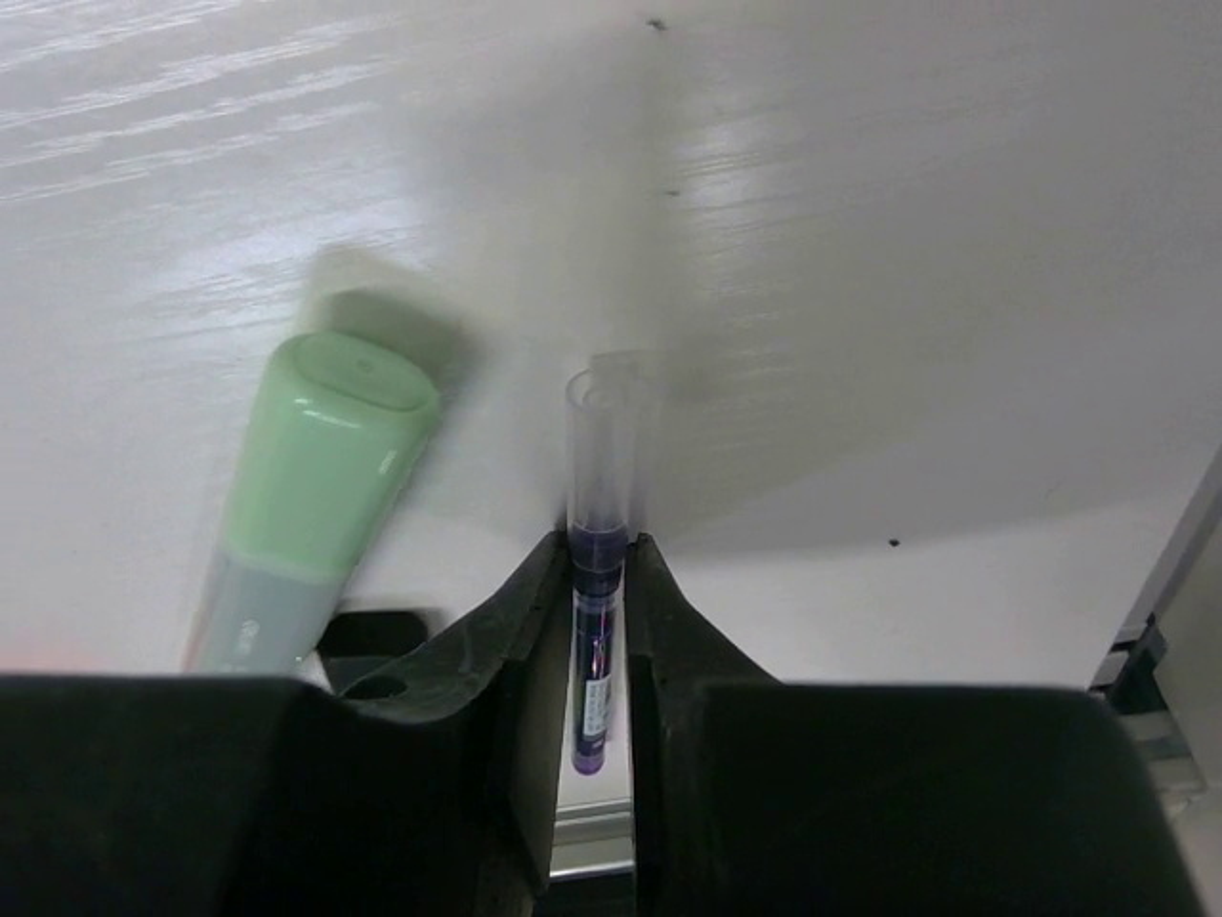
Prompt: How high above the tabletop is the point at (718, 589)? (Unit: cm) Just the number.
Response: 0.0

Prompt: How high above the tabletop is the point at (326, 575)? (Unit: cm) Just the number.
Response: 1.6

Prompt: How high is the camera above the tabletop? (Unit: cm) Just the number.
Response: 9.3

